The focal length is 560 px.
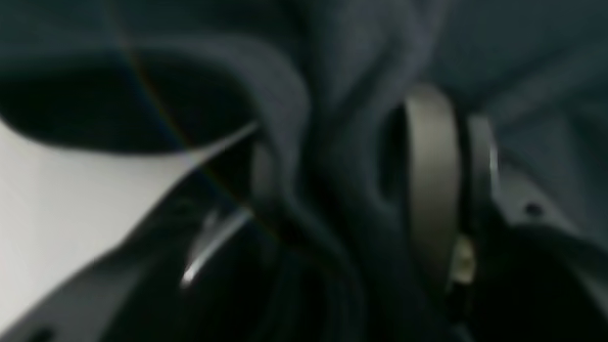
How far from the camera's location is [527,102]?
12.9 centimetres

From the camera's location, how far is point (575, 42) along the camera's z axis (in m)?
0.129

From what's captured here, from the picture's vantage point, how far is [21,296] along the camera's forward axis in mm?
125

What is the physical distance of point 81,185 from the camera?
4.56 inches
